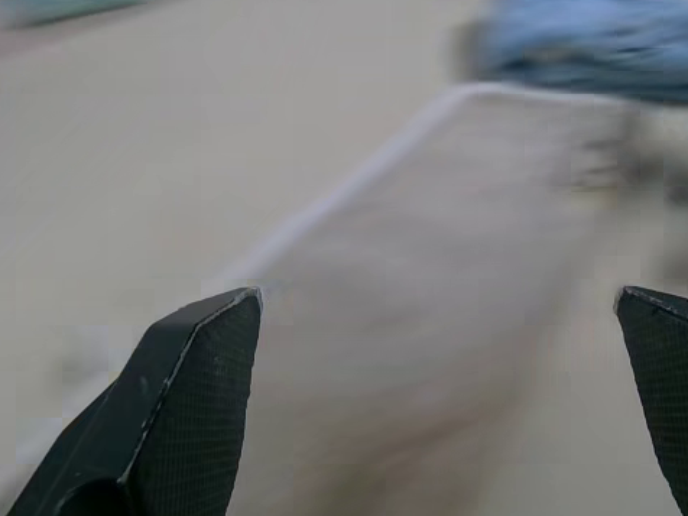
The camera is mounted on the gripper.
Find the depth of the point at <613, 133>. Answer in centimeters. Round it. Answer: 31 cm
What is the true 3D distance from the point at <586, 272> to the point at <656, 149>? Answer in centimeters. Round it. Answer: 12 cm
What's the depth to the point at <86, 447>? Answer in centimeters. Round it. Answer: 6 cm
